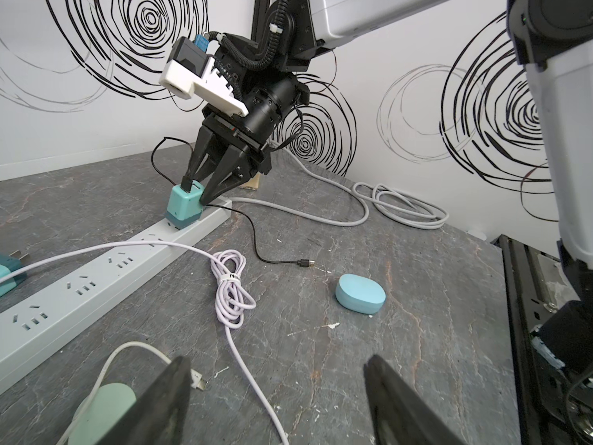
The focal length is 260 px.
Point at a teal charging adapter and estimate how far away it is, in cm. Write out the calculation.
Position in the image: (185, 208)
Edges: (169, 200), (202, 208)
Size in the image = sqrt((202 - 169)**2 + (208 - 200)**2) = 34 px
Actual size ~ 4.0 cm
Depth = focal length * actual size / size in the image = 260 * 4.0 / 34 = 30.6 cm
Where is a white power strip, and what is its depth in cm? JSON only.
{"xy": [8, 346], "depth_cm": 20.1}
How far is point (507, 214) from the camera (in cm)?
55.4
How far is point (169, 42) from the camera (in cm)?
57.8
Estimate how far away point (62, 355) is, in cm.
23.0
